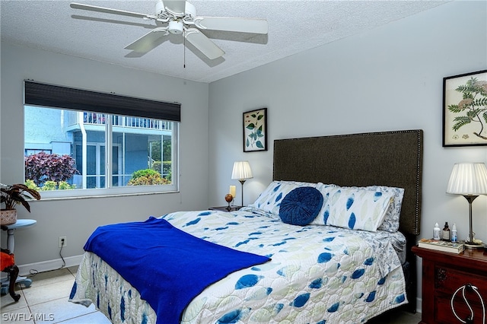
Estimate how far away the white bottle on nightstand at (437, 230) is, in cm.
236.3
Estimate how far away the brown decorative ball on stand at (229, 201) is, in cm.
398.6
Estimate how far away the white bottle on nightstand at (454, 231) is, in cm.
231.6
